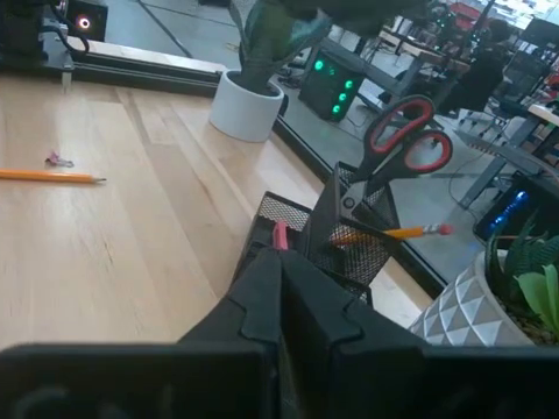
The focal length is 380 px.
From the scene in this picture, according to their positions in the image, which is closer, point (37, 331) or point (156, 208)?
point (37, 331)

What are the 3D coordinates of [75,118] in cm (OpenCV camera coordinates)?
(-24.9, -11.1, 43.7)

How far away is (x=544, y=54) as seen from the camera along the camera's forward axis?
3484 millimetres

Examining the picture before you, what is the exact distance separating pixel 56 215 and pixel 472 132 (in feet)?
14.177

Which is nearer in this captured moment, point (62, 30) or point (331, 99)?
point (62, 30)

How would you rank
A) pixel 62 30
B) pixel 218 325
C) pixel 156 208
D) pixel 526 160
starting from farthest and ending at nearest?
pixel 526 160
pixel 62 30
pixel 156 208
pixel 218 325

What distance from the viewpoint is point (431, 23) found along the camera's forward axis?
3340 millimetres

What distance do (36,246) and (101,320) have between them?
0.085 meters

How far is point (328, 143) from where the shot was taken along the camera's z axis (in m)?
3.094

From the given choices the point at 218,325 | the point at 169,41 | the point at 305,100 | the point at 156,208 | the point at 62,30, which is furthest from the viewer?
the point at 305,100

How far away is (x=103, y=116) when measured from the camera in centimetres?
46.4

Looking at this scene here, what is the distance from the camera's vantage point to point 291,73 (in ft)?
12.490

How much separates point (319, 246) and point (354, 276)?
3.7cm

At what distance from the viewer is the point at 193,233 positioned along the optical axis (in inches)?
14.15

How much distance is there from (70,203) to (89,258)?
0.230ft

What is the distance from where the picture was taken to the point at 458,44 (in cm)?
332.0

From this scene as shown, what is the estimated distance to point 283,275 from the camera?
0.087 m

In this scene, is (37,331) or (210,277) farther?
(210,277)

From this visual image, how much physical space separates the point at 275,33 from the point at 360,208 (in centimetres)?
26.4

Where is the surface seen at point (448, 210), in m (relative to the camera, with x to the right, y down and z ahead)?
(1.245, 0.004, 2.915)

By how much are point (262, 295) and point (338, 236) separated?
22.9 cm

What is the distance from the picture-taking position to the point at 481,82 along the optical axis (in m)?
3.586

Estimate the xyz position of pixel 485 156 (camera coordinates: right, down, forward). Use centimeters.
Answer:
(207.9, -54.0, 403.2)
